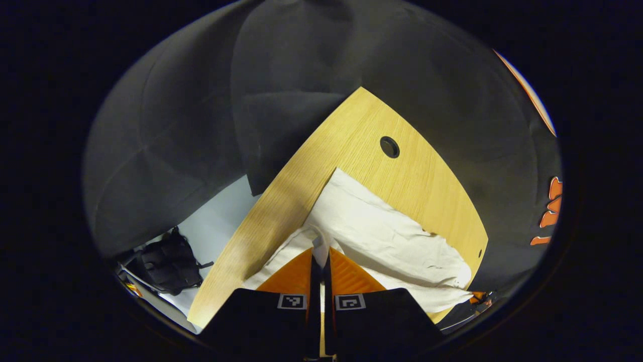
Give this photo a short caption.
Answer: Gripper at a white cloth
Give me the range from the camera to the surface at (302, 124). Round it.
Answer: around 51 cm
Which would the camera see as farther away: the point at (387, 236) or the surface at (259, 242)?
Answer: the point at (387, 236)
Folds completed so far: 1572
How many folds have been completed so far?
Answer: 1572 folds have been completed so far.
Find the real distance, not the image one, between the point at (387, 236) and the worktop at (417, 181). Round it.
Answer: around 19 cm
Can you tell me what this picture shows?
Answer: A fisheye view from a gripper with orange fingers, holding or touching a white cloth on a light wooden table surrounded by dark fabric.
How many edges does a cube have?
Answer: A cube has 12 edges.
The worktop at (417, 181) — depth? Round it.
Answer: around 37 cm
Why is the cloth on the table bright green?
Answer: It isn't green; it's white.
